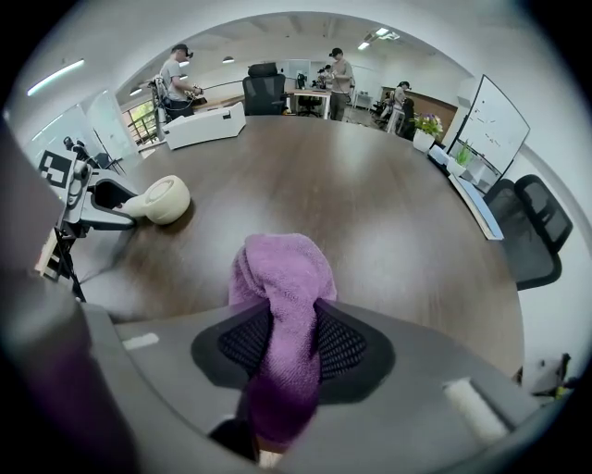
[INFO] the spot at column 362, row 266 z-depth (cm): 14.0
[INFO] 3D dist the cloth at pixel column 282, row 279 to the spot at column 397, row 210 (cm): 20.3
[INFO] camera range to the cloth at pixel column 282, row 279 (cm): 10.2
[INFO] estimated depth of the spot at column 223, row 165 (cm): 25.3
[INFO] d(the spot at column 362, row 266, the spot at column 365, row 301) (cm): 3.7
